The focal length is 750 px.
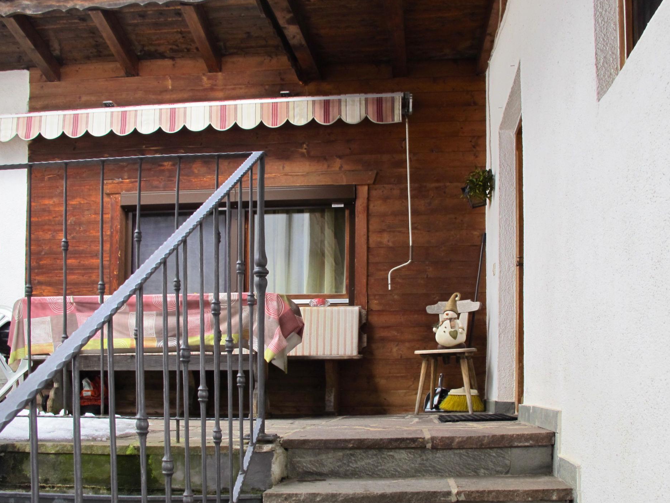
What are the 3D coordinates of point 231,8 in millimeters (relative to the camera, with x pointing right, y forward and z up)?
(-733, 5321, 1711)

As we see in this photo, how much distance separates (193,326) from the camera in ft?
12.9

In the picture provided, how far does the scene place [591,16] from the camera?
2.24 meters

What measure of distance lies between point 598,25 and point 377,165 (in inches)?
134

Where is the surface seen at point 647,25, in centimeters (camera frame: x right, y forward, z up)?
(78, 190, 57)

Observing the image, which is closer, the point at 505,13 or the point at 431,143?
the point at 505,13

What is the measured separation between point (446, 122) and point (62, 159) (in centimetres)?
311

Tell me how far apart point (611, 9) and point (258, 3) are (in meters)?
2.76

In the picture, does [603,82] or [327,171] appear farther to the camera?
[327,171]

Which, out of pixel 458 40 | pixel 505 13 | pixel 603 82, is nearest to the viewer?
pixel 603 82

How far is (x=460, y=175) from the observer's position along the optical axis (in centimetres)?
546

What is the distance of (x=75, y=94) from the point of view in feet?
19.5

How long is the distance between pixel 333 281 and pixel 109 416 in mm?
3939

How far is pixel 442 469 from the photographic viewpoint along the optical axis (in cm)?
257

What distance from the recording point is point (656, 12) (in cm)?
172

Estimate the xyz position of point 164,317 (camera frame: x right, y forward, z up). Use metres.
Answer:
(-0.40, 1.77, -0.16)

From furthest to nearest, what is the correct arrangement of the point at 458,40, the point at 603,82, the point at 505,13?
the point at 458,40 > the point at 505,13 > the point at 603,82

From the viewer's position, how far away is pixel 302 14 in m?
4.91

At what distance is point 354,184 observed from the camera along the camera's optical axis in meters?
5.54

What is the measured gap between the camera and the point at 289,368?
17.9 feet

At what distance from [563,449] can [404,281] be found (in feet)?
9.88

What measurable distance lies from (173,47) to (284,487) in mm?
4250

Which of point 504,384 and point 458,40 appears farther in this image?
point 458,40
